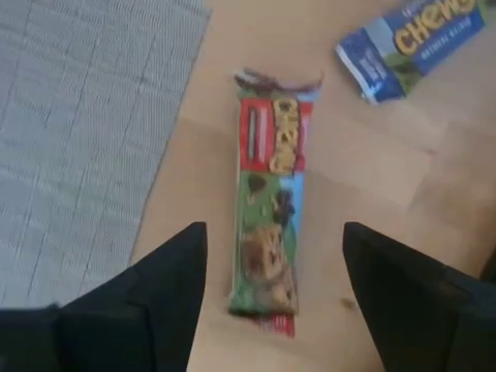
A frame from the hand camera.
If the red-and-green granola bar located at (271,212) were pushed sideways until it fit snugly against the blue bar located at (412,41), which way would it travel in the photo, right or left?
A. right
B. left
A
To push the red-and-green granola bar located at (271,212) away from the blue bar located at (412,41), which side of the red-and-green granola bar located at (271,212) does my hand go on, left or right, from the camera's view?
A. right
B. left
A
